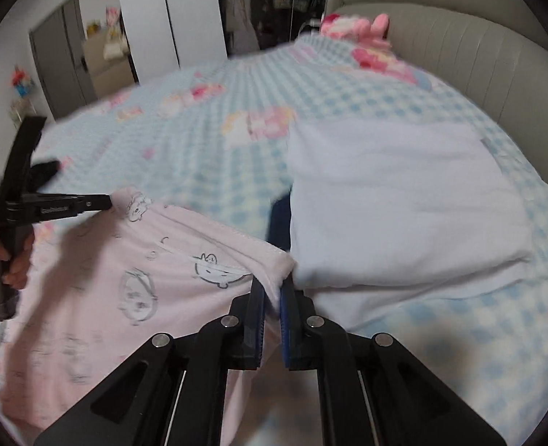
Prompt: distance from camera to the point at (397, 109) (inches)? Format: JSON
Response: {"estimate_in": 9.9}

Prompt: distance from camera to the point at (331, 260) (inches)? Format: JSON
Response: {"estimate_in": 4.1}

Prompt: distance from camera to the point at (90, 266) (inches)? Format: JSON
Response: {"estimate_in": 6.4}

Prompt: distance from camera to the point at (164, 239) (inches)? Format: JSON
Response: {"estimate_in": 6.4}

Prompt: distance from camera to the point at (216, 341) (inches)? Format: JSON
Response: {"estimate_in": 2.5}

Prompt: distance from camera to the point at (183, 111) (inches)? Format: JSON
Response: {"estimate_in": 17.1}

